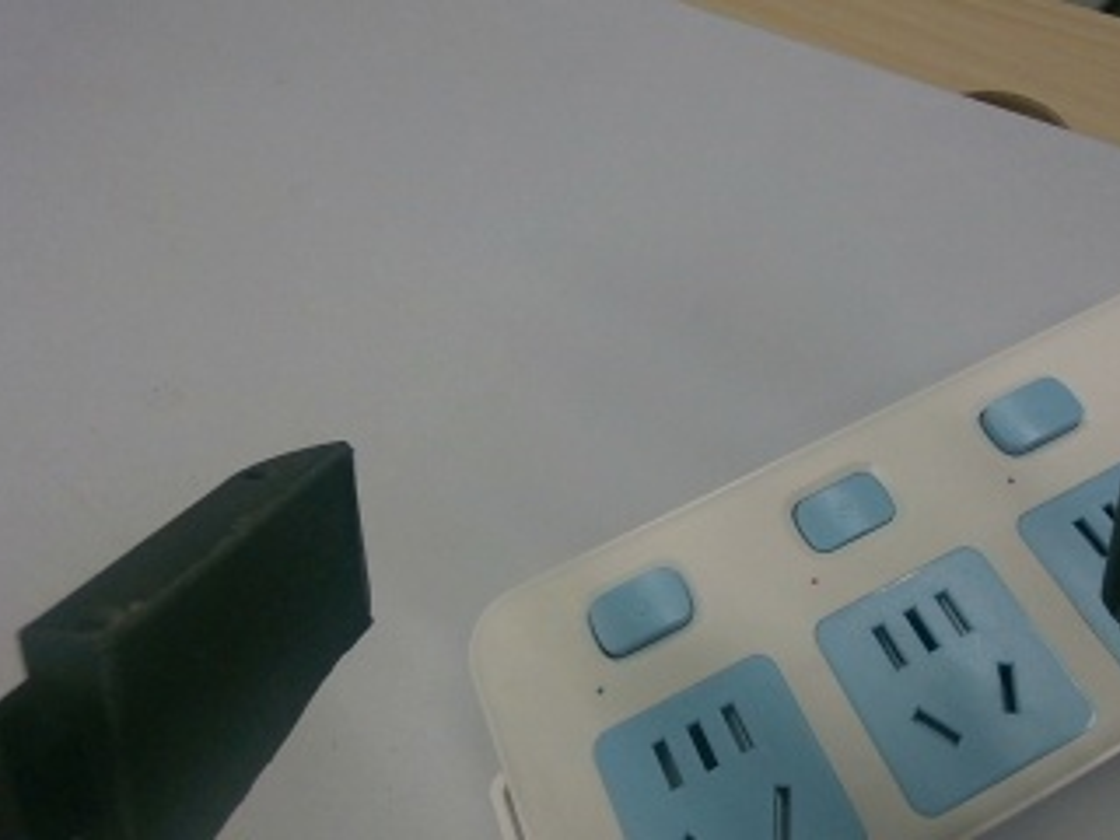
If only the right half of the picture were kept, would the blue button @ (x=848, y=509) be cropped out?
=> No.
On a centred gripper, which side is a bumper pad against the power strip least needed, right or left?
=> Left.
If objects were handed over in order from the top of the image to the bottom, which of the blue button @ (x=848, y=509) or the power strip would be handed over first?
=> The blue button.
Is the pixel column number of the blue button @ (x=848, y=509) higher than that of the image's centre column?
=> Yes.
